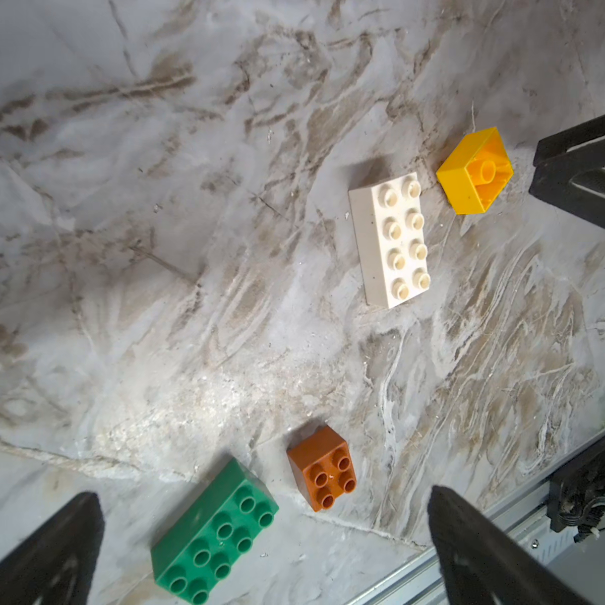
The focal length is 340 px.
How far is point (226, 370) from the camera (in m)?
0.187
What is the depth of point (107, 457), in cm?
16.9
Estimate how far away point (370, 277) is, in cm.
20.4
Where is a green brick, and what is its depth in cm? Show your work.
Pixel: (208, 538)
Edge pixels: (185, 512), (238, 558)
Size in pixels = √((238 - 185)² + (558 - 512)²) = 70 px
Physical size ≈ 3.7 cm
Depth = focal length × physical size / size in pixels = 340 × 3.7 / 70 = 18.0 cm
